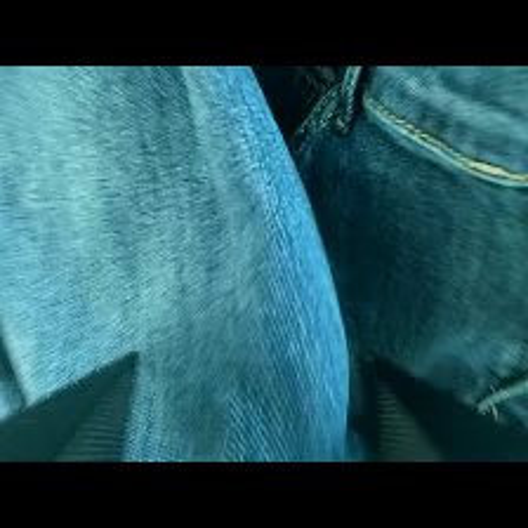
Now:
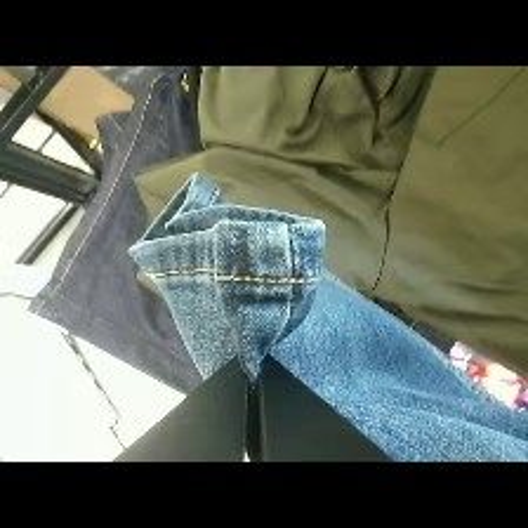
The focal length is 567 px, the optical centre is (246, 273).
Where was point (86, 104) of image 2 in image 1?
out of view
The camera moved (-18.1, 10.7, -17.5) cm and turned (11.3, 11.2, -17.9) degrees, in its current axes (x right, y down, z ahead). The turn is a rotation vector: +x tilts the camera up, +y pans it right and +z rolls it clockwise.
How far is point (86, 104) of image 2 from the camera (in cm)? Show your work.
Same point in image 1: out of view, so can't triangulate
Depth ~ 62.5 cm
